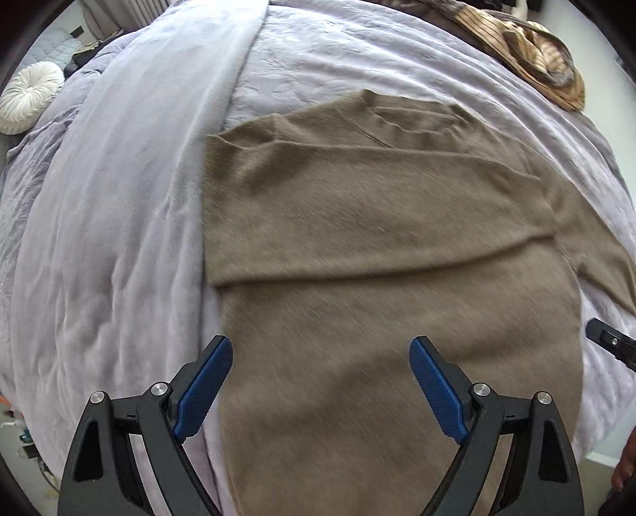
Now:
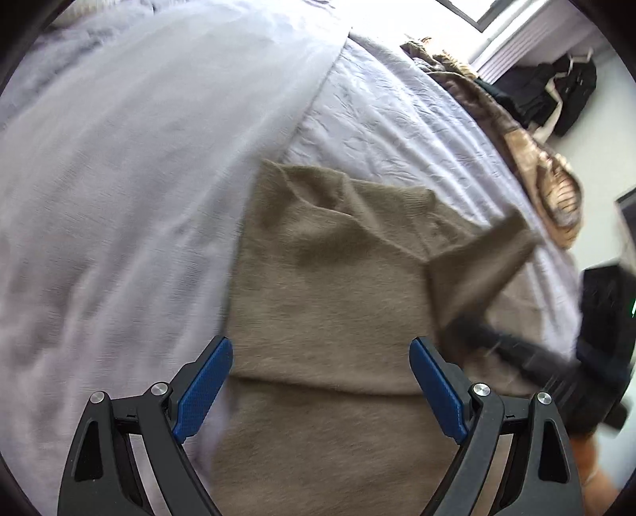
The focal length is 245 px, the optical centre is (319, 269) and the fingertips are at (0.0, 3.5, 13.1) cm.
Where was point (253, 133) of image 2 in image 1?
[194, 123]
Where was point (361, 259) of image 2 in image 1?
[303, 169]
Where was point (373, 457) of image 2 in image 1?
[353, 344]
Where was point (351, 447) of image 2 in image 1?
[329, 334]
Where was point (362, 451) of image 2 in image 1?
[341, 338]
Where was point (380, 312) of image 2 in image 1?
[329, 204]
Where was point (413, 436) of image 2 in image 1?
[399, 319]
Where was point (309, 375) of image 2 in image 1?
[269, 271]
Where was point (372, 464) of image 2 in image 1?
[354, 352]
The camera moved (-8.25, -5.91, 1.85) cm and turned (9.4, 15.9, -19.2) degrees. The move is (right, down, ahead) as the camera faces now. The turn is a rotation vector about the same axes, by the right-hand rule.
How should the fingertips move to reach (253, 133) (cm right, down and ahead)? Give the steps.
In image 1: (194, 123)
Lens distortion: too large to triangulate
Depth: about 19.2 cm
Right of the camera: about -6.1 cm
Down from the camera: about -12.4 cm
From the fingertips = (right, down, depth) - fingertips = (-6.1, -12.4, 19.2) - (0.0, 3.5, 13.1) = (-6.1, -15.9, 6.1) cm
Between the fingers? no
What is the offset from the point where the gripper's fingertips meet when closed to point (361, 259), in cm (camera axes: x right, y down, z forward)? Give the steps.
In image 1: (303, 169)
Lens distortion: small
Corrected for the turn = (303, 169) rotated by (-9.4, -15.9, 19.2) degrees = (263, 199)
Parallax in x = 263 - 361 = -98 px
Pixels from centre = 263 - 319 = -56 px
Depth = (focal length * move right - pixels from centre * move ahead) / parallax = (245 * (-8.25) - (-56) * 1.85) / (-98) = (-2021.25 - (-103.6)) / (-98) = -1917.65 / (-98) = 19.6 cm
Right of the camera = (x - centre x) * depth / focal length = (361 - 319) * 19.6 / 245 = 3.4 cm
Down from the camera = (y - centre y) * depth / focal length = (259 - 269) * 19.6 / 245 = -0.8 cm
From the fingertips = (right, down, depth) - fingertips = (3.4, -0.8, 19.6) - (0.0, 3.5, 13.1) = (3.4, -4.3, 6.5) cm
Between the fingers? no
